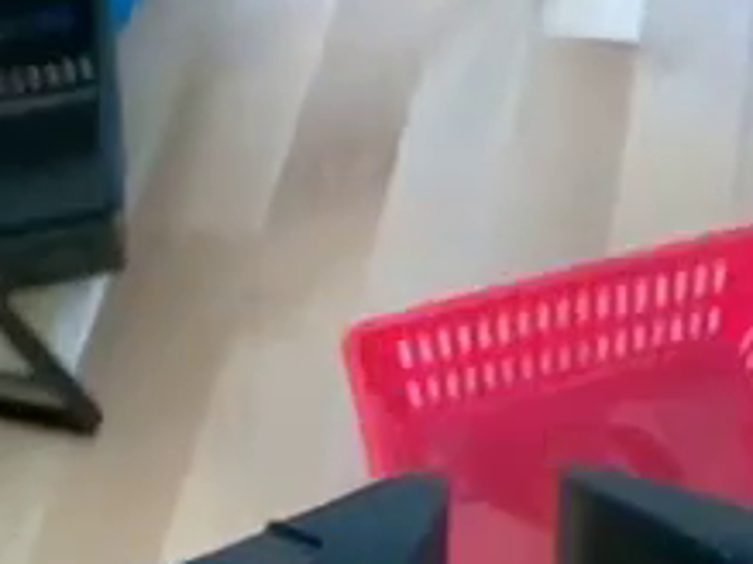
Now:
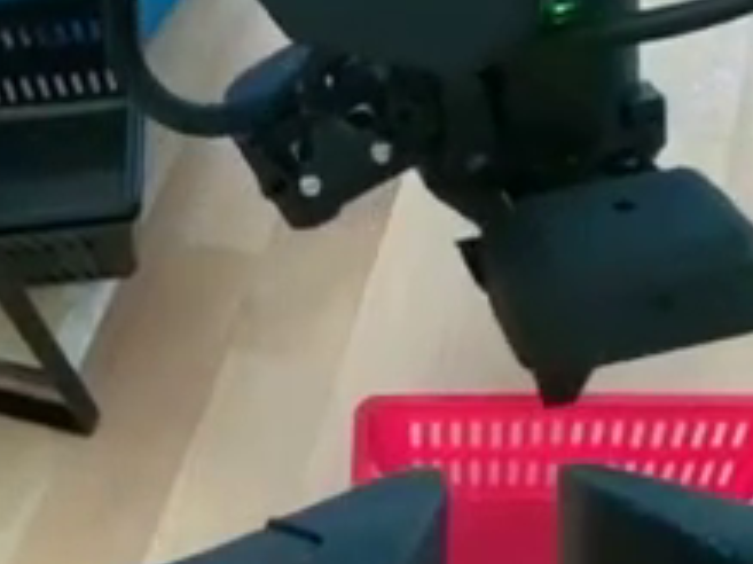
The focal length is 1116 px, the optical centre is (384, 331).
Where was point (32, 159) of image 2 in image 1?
[13, 157]
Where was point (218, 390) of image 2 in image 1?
[222, 381]
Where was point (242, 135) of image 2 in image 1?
moved
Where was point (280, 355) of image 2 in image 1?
[283, 341]
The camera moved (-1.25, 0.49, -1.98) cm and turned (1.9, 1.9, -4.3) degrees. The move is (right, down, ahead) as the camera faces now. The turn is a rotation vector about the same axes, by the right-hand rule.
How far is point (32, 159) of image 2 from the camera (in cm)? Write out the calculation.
In image 1: (13, 157)
Lens distortion: small
Without the rotation = (13, 157) rotated by (-1.9, -1.9, 4.3) degrees = (-14, 164)
Shift in x = -14 - 32 = -46 px
Pixels from centre = -14 - 384 = -398 px
Depth = (focal length × move right - pixels from centre × move ahead) / shift = (1116 × (-1.25) - (-398) × (-1.98)) / (-46) = (-1395 - 788.04) / (-46) = -2183.04 / (-46) = 47.5 cm
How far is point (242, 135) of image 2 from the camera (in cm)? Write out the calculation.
In image 1: it moved, so can't triangulate
Depth by eye ≈ 28.5 cm
